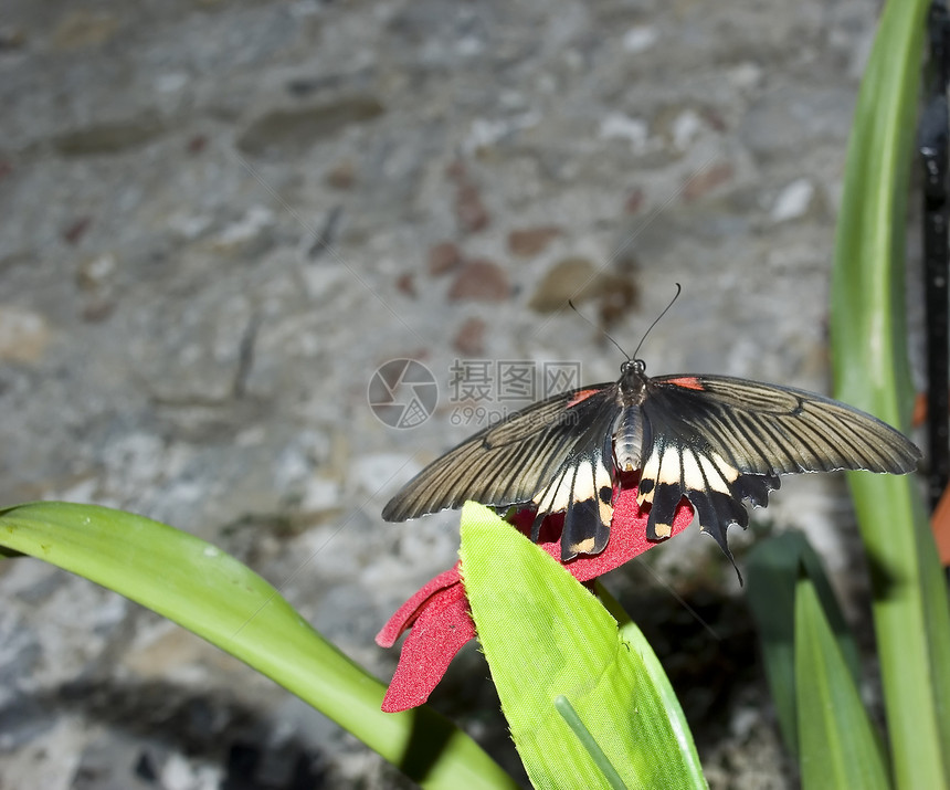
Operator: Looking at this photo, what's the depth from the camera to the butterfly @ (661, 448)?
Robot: Estimated at 0.32 m.
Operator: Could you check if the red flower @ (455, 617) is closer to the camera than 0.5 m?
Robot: Yes
